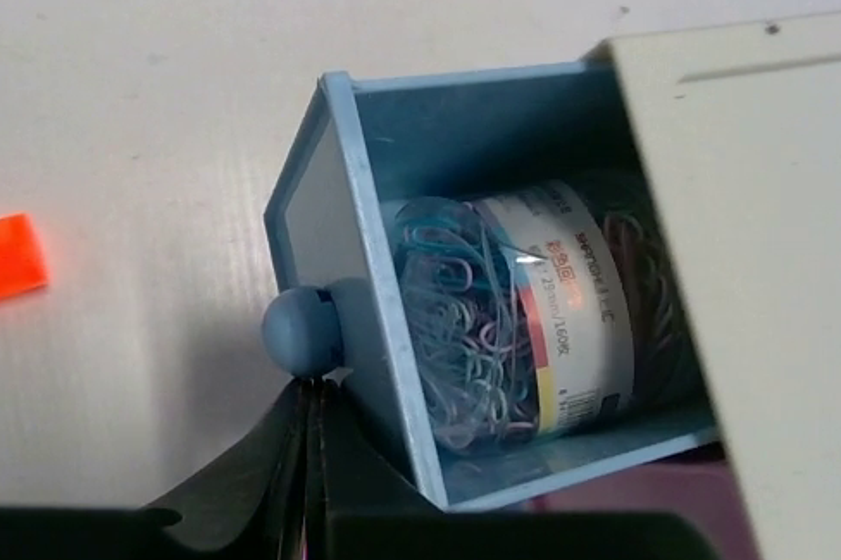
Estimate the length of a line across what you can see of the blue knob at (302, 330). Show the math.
True size ≈ 1.8 cm
Edge pixels: (302, 288), (302, 376)
Size in the image = 376 − 288 = 88 px
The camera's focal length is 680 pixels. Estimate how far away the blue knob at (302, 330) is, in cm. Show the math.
Distance = focal length × true size / size in the image = 680 × 1.8 / 88 = 13.9 cm
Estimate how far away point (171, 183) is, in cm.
25.7
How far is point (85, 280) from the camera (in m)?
0.24
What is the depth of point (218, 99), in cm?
26.7
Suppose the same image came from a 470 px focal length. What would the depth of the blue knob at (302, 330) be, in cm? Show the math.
Distance = focal length × true size / size in the image = 470 × 1.8 / 88 = 9.6 cm
